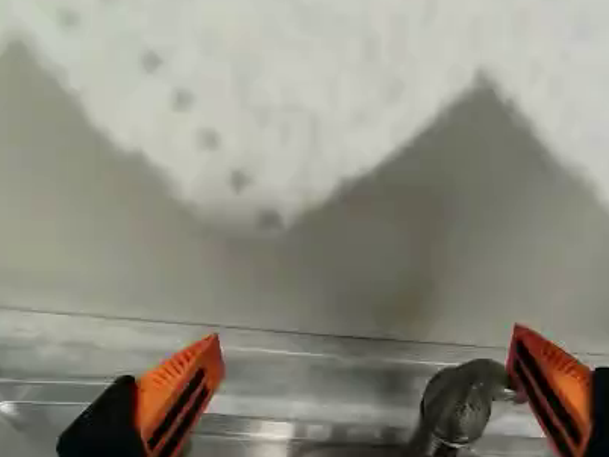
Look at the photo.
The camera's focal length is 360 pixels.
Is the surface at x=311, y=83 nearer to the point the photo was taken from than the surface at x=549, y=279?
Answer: Yes.
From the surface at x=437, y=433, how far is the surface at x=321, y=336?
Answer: Approx. 16.5 centimetres.
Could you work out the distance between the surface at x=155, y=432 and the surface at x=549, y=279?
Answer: Approx. 31.0 centimetres.
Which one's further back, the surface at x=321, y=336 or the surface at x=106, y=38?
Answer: The surface at x=321, y=336.
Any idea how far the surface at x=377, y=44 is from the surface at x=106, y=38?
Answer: Approx. 15.1 centimetres.
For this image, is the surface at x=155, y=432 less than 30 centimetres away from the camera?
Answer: Yes.
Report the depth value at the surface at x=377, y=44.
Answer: Approx. 20.3 centimetres.
